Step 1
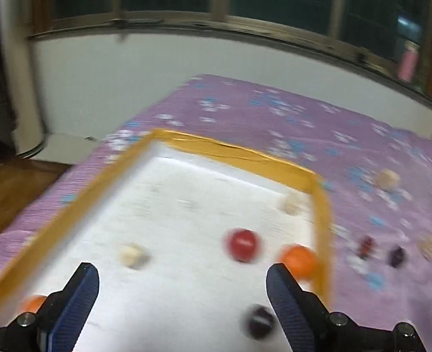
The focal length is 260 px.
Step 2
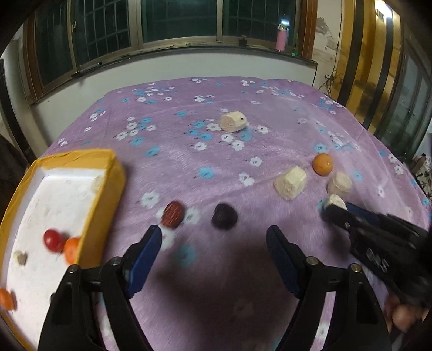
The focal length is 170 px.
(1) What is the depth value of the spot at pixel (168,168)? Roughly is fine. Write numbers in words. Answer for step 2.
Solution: twenty centimetres
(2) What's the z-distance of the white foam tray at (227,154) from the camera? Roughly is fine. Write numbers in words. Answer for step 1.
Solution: thirty-two centimetres
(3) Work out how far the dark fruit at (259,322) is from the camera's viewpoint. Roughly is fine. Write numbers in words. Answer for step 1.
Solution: sixteen centimetres
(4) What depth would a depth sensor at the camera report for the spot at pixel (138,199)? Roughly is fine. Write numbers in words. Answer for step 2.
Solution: seventeen centimetres
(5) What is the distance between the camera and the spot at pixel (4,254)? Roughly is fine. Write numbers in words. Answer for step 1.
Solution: seventeen centimetres
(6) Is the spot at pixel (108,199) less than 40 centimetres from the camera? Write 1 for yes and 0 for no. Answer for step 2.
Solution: 1
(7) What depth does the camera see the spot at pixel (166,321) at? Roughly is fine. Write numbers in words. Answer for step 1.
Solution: seventeen centimetres
